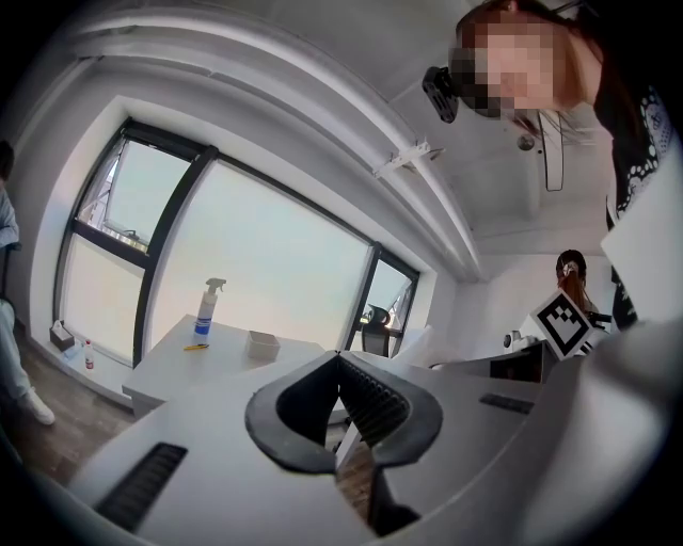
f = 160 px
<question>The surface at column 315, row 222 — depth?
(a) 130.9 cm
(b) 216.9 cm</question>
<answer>a</answer>
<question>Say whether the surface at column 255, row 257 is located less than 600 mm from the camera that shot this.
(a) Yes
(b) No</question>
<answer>b</answer>
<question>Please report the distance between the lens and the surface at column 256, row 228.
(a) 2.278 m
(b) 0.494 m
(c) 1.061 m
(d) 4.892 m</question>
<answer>c</answer>
